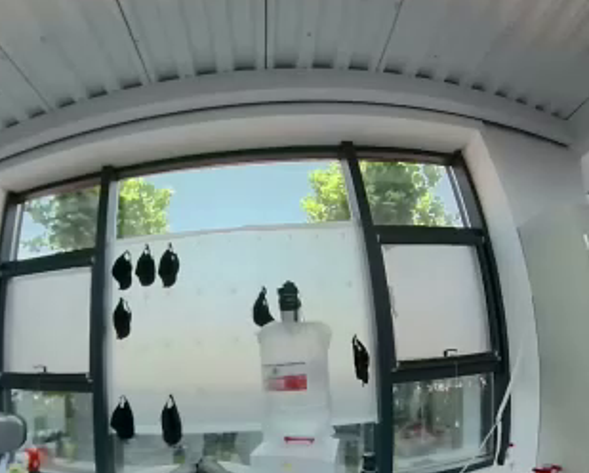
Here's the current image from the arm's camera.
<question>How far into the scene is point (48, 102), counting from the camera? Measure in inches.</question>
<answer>about 59.6 inches</answer>
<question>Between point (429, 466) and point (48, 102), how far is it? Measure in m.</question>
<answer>about 3.434 meters</answer>
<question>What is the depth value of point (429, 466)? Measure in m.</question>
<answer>about 1.466 meters</answer>
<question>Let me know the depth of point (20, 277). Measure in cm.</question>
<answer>about 145.8 centimeters</answer>
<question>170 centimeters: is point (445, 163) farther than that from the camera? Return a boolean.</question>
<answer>true</answer>
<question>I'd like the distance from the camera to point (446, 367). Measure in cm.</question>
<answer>about 166.2 centimeters</answer>
